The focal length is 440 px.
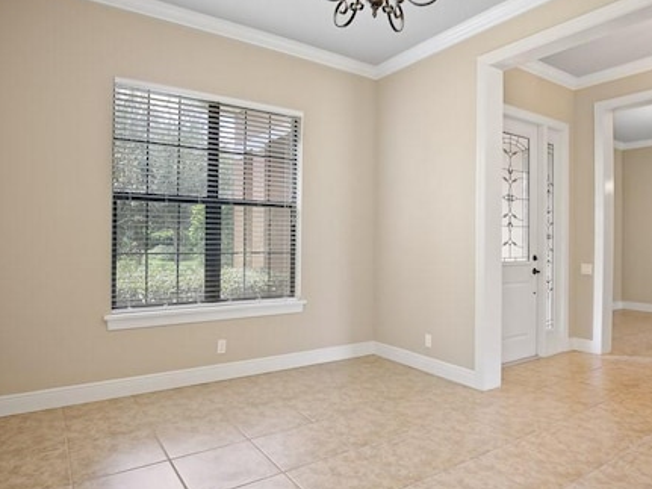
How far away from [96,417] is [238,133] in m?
2.46

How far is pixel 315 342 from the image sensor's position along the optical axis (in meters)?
4.46

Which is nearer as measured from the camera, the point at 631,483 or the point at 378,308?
the point at 631,483

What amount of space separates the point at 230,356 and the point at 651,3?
156 inches

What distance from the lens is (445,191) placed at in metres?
3.98

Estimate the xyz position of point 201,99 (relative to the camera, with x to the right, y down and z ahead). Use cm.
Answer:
(-104, -122, 378)

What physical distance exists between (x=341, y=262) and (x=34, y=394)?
8.98ft

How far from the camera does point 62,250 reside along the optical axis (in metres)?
3.28

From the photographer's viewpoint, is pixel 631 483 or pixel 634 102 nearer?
pixel 631 483

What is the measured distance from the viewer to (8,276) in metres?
3.11

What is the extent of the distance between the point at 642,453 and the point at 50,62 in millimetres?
4615

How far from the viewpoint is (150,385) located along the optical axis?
3621mm

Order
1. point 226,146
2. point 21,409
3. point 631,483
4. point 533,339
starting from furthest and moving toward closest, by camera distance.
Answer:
point 533,339 → point 226,146 → point 21,409 → point 631,483

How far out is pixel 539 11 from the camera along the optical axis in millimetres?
3164

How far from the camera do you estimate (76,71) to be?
3.31m

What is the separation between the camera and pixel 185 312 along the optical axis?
3730 mm

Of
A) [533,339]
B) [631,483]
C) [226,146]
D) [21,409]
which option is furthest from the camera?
[533,339]

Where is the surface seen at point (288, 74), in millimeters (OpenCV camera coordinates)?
(-354, -1619, 4245)

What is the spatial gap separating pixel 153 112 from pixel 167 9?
83 cm

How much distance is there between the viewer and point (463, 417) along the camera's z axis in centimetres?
311

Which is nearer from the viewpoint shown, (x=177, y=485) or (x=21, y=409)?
(x=177, y=485)

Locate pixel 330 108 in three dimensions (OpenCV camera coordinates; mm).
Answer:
(54, -1391, 4520)

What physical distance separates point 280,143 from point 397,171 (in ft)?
4.01
